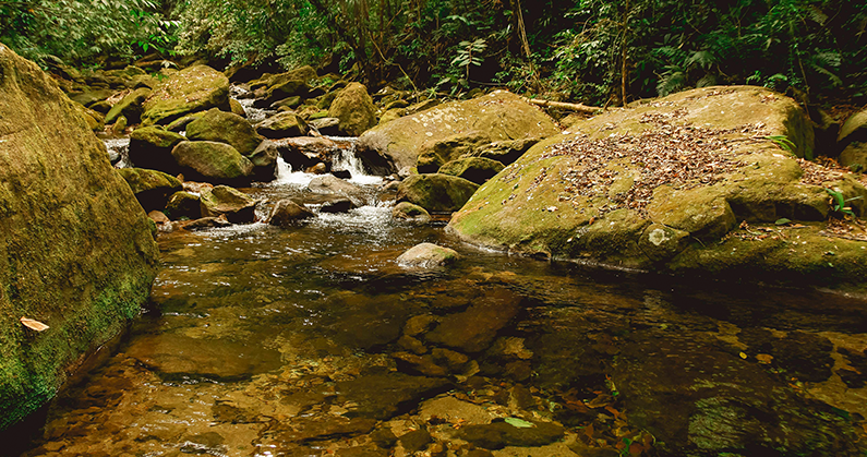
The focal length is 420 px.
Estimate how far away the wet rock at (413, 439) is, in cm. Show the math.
Edges: (402, 445), (429, 433)
True size ≈ 16.6 cm
Apparent size = sqrt((429 - 402)^2 + (445 - 433)^2) = 30 px
Depth = focal length * true size / apparent size = 420 * 16.6 / 30 = 232.4 cm
